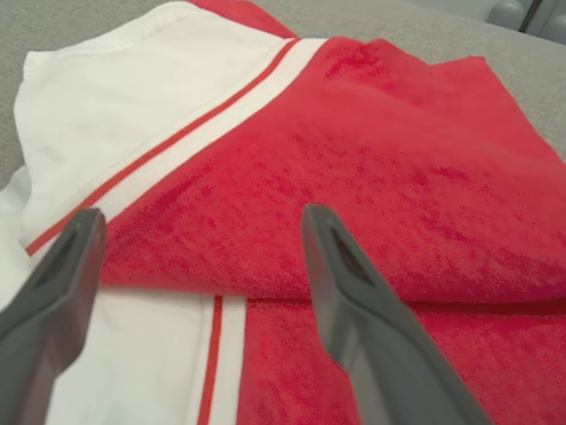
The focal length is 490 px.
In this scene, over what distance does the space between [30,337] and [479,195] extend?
0.13 metres

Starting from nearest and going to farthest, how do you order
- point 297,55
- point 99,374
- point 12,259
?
point 99,374
point 12,259
point 297,55

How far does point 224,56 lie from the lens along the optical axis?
0.707 feet

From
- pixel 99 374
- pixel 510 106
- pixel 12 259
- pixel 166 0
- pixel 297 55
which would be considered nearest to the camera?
pixel 99 374

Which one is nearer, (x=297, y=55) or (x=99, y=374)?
(x=99, y=374)

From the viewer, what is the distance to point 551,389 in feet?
0.46

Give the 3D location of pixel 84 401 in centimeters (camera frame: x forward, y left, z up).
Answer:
(15.3, 6.3, -6.1)

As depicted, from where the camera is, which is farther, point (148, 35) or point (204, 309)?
point (148, 35)

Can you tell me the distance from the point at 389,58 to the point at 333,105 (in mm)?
48

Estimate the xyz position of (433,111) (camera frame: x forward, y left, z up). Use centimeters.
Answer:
(21.4, -6.0, 4.1)

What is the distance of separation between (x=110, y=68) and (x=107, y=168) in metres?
0.06

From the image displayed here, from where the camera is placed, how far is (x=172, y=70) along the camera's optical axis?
0.692 feet

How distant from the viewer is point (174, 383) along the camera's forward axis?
158mm

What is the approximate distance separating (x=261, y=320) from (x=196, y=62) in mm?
117

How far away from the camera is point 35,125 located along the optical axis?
18.9 centimetres

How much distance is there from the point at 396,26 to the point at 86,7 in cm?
21.2

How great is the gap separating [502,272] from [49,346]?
119 mm

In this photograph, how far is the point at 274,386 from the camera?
0.16 meters

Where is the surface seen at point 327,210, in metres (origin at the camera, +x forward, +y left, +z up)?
(0.107, -0.009, 0.000)

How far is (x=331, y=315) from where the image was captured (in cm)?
8.9

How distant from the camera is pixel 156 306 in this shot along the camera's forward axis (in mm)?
176

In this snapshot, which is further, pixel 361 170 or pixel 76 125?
pixel 76 125

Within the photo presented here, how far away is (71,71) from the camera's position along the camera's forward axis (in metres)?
0.21
